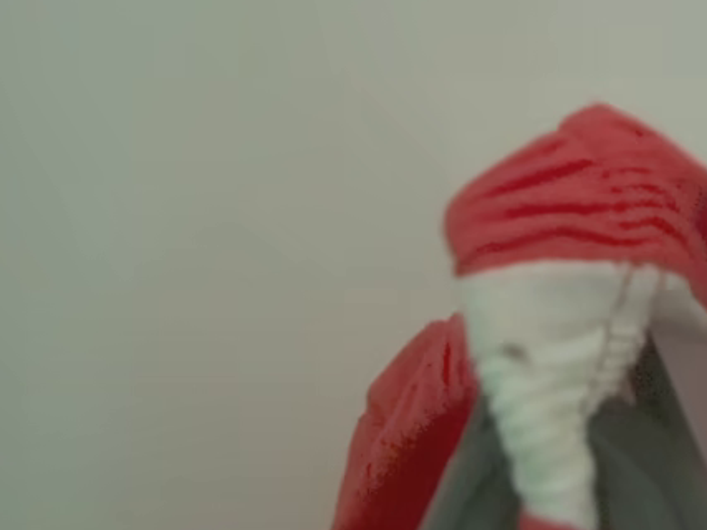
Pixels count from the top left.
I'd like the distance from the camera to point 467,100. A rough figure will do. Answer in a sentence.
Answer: Point 467,100 appears at a camera distance of 11 inches.
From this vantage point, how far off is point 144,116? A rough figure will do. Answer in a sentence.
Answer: Point 144,116 has a depth from the camera of 10 inches.
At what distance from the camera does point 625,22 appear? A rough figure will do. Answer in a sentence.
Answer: The estimated depth of point 625,22 from the camera is 11 inches.
